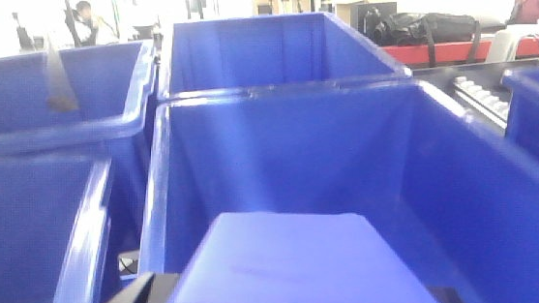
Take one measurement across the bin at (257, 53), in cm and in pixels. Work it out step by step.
True size: about 35.4 cm
Edges: (161, 63), (372, 43)
Apparent size = sqrt((372 - 161)^2 + (63 - 43)^2) = 212 px
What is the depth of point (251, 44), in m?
1.054
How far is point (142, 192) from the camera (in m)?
0.539
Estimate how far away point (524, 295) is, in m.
0.454
